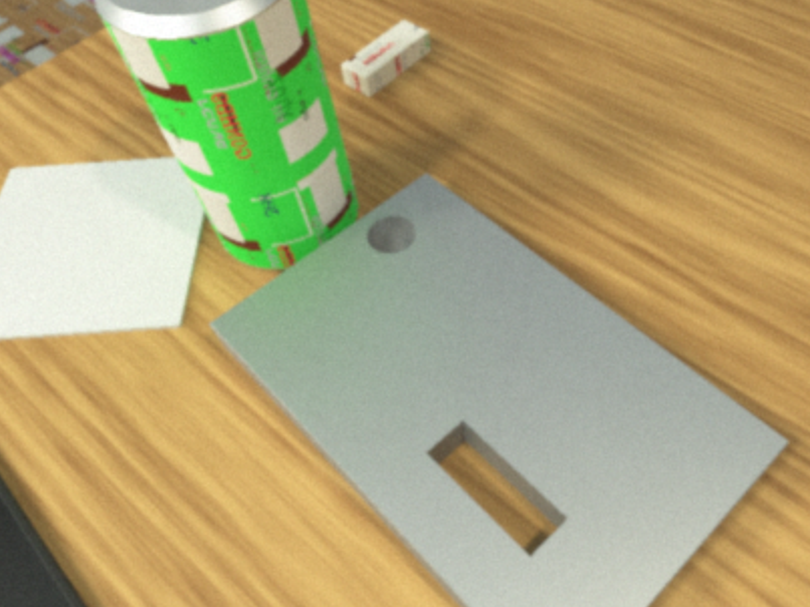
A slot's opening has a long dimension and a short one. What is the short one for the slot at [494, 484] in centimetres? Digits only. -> 1.8
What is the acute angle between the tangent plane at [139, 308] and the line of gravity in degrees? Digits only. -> 90
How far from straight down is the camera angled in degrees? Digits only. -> 36
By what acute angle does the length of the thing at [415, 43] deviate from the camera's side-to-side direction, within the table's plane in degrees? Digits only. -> 48
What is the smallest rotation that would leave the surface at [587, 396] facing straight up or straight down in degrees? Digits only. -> 0
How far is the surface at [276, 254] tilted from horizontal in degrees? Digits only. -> 90
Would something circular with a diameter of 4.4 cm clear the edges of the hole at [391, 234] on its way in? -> No.
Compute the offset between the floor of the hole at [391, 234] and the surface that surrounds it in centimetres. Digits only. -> 1.5
